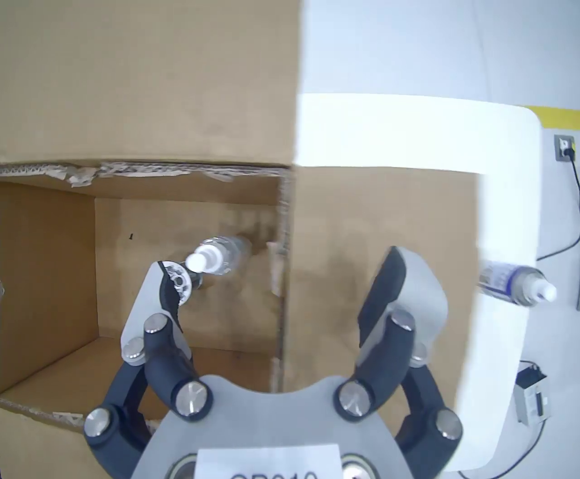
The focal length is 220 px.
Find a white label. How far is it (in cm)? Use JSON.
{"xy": [269, 462], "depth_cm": 4.6}
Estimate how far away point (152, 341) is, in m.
0.072
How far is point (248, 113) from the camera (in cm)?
14.0
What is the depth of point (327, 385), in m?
0.061
